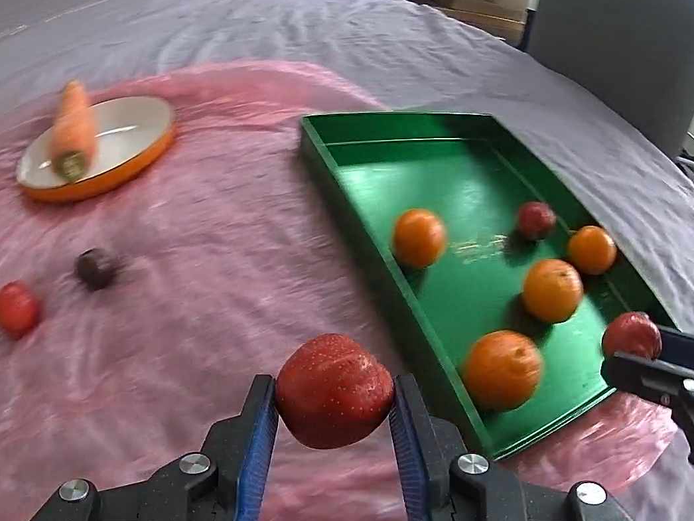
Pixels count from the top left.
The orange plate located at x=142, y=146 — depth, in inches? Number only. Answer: 12.8
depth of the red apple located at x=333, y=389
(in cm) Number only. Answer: 10.2
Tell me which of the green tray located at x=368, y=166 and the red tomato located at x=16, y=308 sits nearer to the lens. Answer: red tomato
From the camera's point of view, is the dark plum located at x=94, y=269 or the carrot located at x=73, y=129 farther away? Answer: carrot
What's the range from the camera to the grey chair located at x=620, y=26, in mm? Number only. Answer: 478
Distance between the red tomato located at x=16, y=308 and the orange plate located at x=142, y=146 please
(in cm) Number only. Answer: 18.9
